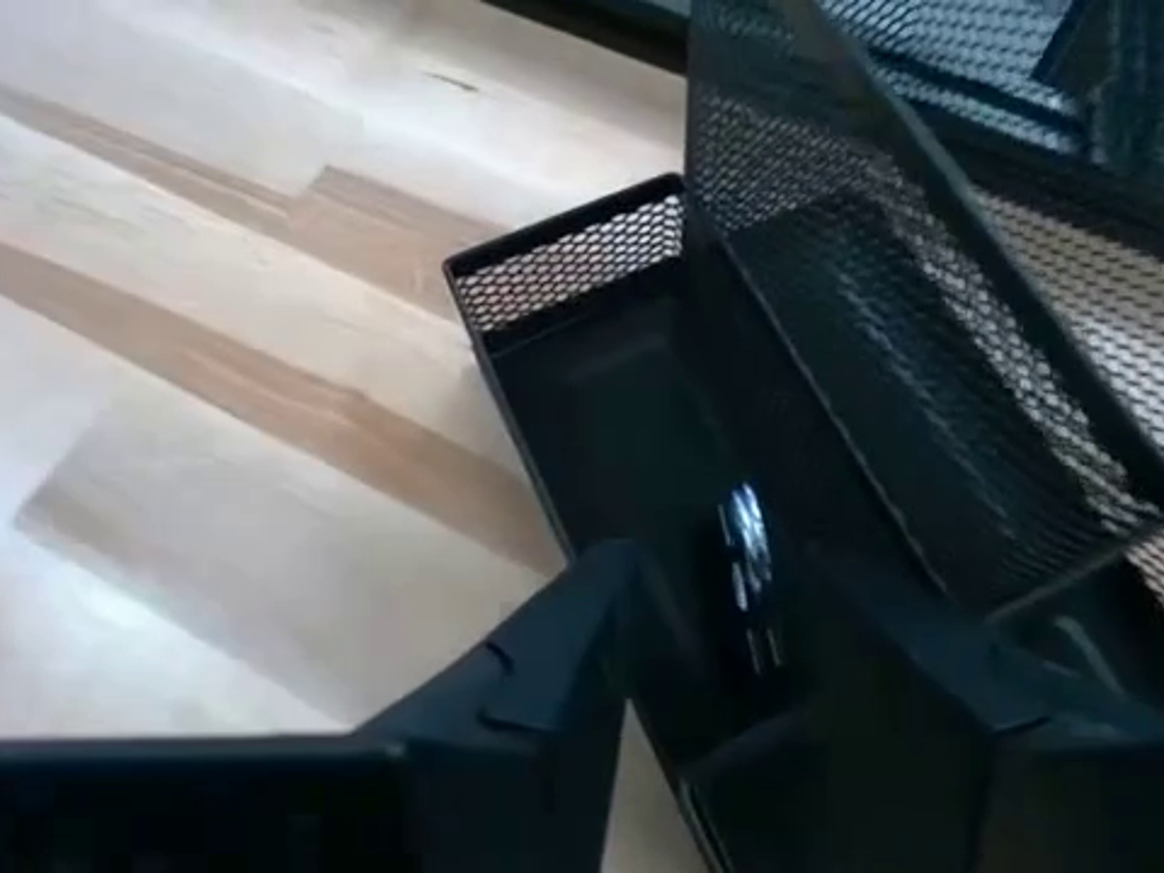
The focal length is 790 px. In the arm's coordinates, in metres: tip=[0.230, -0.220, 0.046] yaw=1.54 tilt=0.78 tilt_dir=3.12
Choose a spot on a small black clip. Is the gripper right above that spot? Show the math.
Small black clip: pixel (745, 583)
Spot straight below the gripper: (707, 647)
Offset right in the picture ≈ 0.008 m
Offset up in the picture ≈ 0.012 m
Picture right, in the arm's axes = (cos(yaw), sin(yaw)) = (cos(1.54), sin(1.54)) = (0.031, 1.000)
Picture up, in the arm's axes = (-sin(yaw), cos(yaw)) = (-1.000, 0.031)
Move = offset right × picture right + offset up × picture up = 0.008 × (0.031, 1.000) + 0.012 × (-1.000, 0.031) = (-0.012, 0.008) m
New position = tip + move = (0.230, -0.220) + (-0.012, 0.008) = (0.218, -0.212) m
Length of the move = √((-0.012)² + 0.008²) = 0.014 m
Lined up (within 0.02 m)? 0.014 < 0.02, so yes
